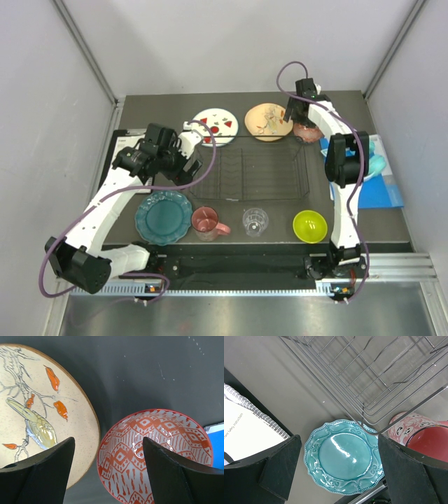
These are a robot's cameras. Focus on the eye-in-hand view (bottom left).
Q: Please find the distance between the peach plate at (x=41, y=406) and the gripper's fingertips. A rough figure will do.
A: I'd put it at 10 cm.
